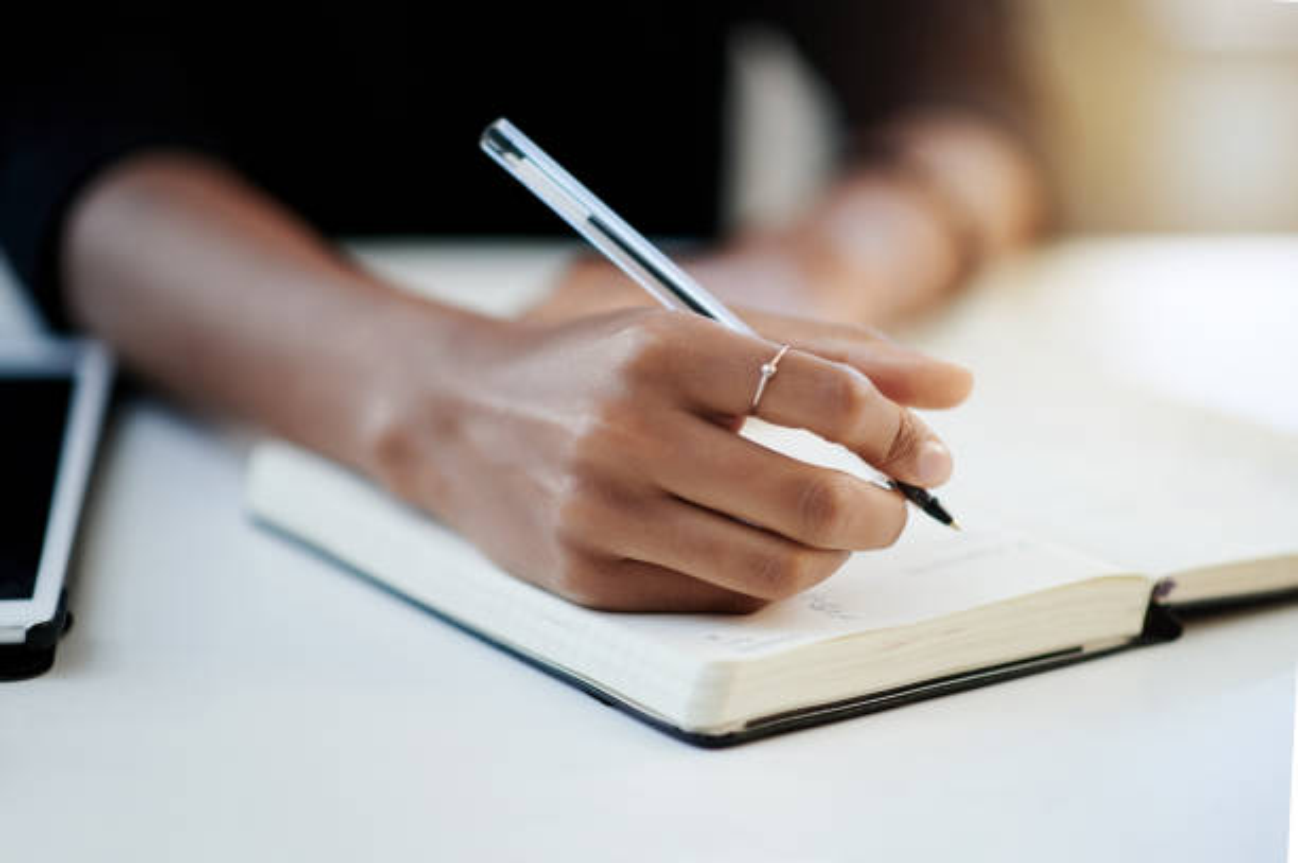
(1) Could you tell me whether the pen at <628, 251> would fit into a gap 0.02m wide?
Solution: yes
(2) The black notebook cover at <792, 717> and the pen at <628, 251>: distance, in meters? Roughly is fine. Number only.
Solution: 0.11
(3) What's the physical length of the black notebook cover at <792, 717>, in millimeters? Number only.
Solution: 198
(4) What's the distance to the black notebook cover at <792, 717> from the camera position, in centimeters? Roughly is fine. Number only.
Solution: 43
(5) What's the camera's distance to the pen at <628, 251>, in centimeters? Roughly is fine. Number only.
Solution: 45
